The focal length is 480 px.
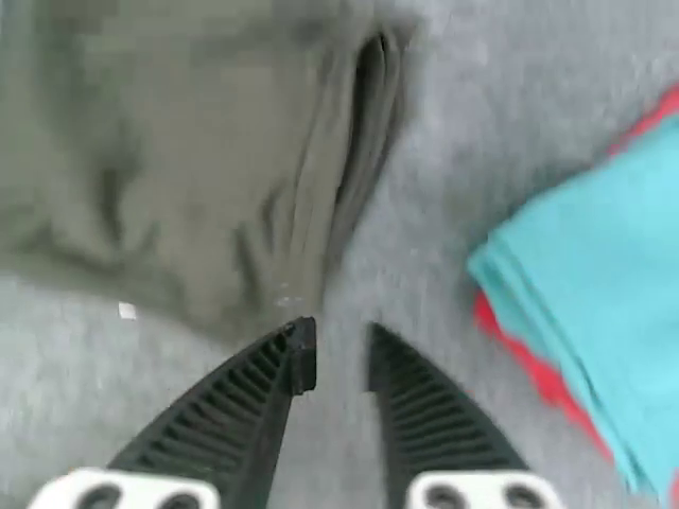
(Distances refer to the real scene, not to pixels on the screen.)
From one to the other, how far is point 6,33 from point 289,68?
0.12 meters

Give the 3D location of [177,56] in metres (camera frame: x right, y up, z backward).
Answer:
(-0.079, 0.091, -0.220)

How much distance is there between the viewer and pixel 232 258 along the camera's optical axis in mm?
236

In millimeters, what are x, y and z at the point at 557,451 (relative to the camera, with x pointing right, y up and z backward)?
(118, -112, -274)

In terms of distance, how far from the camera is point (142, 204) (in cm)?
22.7

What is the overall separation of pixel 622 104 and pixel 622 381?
0.14 metres

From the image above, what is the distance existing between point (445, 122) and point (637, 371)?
0.482 feet

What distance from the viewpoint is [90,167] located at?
0.727 ft

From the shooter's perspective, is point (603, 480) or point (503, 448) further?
point (603, 480)

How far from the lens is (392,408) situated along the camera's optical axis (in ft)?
0.32

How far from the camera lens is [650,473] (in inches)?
8.46

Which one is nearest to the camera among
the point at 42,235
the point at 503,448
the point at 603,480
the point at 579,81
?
the point at 503,448

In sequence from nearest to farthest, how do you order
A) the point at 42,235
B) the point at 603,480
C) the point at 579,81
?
the point at 42,235, the point at 579,81, the point at 603,480

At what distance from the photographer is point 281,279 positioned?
0.24 metres

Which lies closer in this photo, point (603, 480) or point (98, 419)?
point (98, 419)

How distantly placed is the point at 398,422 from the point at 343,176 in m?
0.16

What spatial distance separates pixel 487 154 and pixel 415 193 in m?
0.04

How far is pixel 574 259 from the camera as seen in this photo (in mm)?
218

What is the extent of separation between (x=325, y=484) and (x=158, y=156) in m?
0.19

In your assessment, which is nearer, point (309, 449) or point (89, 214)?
point (89, 214)

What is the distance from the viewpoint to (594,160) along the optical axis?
254 millimetres

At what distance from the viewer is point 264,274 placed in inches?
9.40

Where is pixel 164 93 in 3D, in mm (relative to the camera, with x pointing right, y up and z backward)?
(-85, 75, -222)
